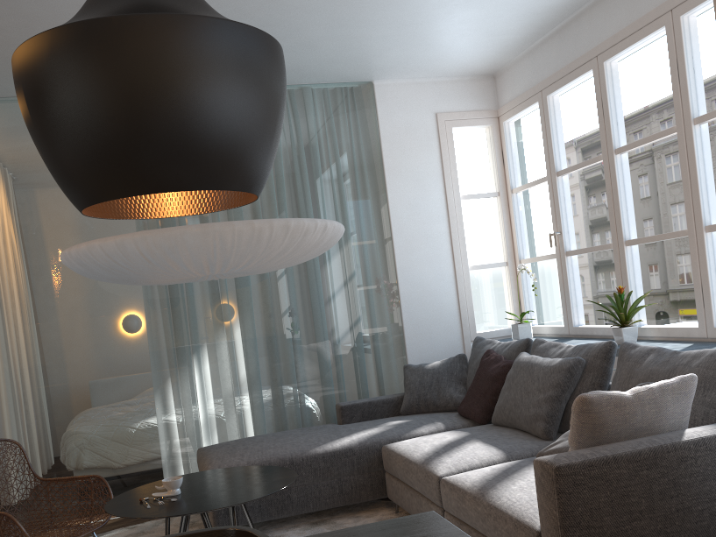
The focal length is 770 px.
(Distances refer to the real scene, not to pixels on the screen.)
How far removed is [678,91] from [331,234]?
1.88m

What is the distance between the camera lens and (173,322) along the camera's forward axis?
5235 mm

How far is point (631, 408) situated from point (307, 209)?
3347 mm

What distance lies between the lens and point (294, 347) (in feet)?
17.8

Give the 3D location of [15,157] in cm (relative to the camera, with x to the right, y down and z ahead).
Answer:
(-218, -70, 508)

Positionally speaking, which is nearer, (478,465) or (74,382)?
(478,465)

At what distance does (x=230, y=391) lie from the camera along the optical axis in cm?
529

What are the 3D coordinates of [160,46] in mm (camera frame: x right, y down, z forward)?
(-262, -294, 1063)

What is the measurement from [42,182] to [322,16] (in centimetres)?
216

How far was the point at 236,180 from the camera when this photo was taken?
3.83 feet

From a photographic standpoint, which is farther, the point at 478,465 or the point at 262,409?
the point at 262,409

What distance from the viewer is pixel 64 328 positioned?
507cm

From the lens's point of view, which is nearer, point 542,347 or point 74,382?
point 542,347

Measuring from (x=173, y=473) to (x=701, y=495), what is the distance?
12.0ft

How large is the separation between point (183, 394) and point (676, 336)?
3.13 m

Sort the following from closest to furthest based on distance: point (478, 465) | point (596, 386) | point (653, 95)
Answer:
point (478, 465) → point (596, 386) → point (653, 95)

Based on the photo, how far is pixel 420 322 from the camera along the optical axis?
5652 millimetres

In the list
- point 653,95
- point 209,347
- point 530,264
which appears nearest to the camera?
point 209,347

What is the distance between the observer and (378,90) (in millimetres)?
5696

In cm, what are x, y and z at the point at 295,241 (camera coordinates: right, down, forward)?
(-30, -13, 373)

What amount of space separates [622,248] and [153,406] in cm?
316

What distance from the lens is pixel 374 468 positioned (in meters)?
4.32

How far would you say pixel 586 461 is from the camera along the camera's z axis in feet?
7.76
